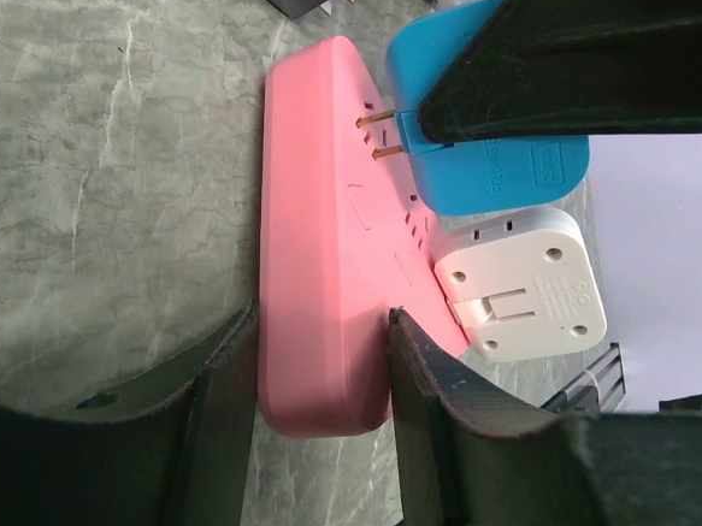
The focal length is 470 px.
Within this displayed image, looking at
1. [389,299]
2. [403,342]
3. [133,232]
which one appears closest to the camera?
[403,342]

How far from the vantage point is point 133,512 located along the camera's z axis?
6.4 cm

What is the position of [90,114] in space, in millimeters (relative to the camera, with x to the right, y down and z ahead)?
(-72, -41, 128)

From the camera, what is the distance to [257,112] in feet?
0.578

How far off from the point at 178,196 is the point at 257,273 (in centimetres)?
3.9

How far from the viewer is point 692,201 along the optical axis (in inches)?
22.97

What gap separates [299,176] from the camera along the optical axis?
0.486 feet

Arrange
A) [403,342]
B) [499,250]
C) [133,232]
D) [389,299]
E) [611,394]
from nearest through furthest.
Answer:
1. [403,342]
2. [133,232]
3. [389,299]
4. [499,250]
5. [611,394]

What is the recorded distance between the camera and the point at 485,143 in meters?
0.149

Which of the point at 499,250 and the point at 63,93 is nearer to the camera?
the point at 63,93

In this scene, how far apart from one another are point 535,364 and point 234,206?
30.8 centimetres

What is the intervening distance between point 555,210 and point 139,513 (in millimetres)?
166

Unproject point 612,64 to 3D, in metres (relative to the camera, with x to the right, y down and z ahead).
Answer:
(0.067, -0.051, 0.119)

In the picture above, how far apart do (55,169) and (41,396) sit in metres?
0.057

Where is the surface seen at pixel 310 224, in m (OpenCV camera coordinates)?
(-0.012, -0.011, 0.140)

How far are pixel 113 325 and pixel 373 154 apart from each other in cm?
10.1

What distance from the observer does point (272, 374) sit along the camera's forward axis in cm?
13.1

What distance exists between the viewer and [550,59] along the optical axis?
12.5 cm

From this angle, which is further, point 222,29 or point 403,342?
point 222,29

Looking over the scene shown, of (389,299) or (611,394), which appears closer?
(389,299)

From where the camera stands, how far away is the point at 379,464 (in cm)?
21.2

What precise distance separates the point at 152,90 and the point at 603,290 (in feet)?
2.171

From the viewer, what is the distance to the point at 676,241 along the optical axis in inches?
23.48
